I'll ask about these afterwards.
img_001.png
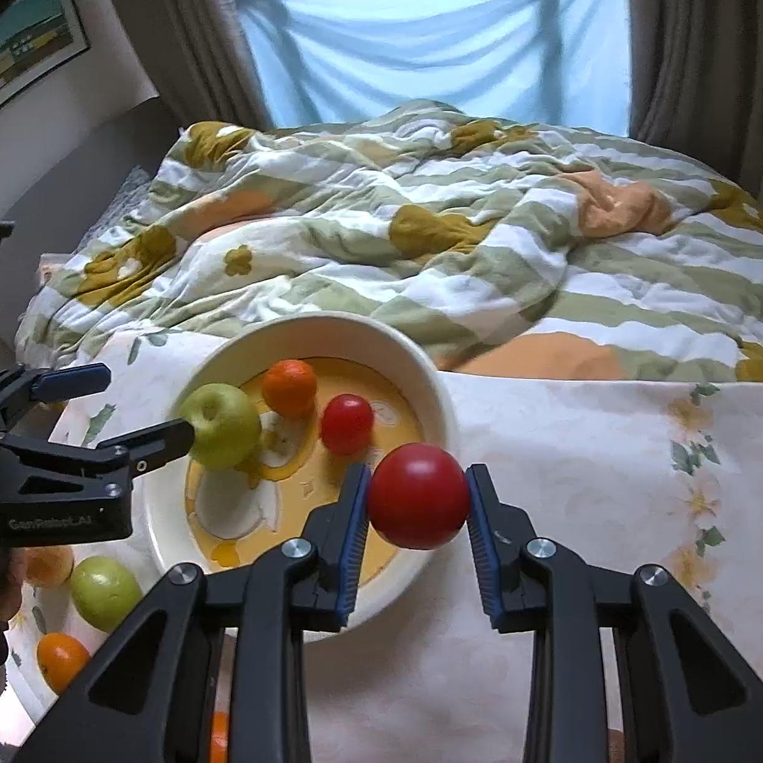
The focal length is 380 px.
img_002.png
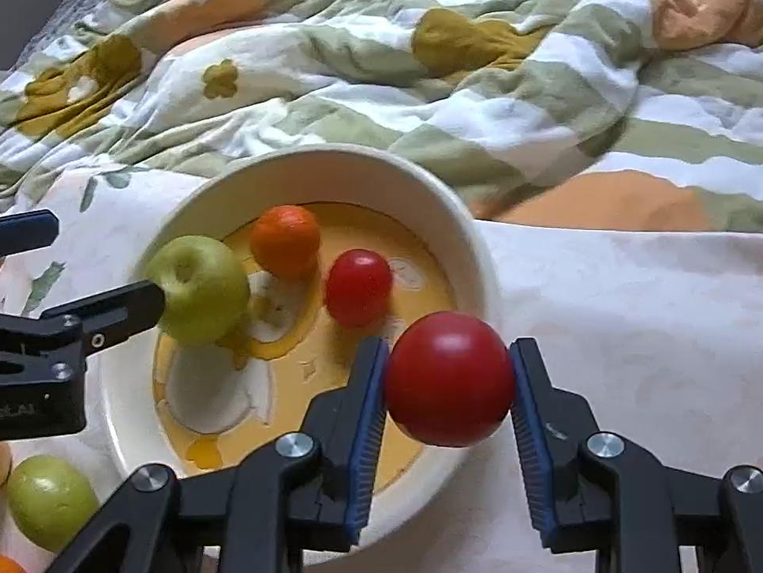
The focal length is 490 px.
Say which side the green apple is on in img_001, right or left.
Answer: left
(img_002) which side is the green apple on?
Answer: left
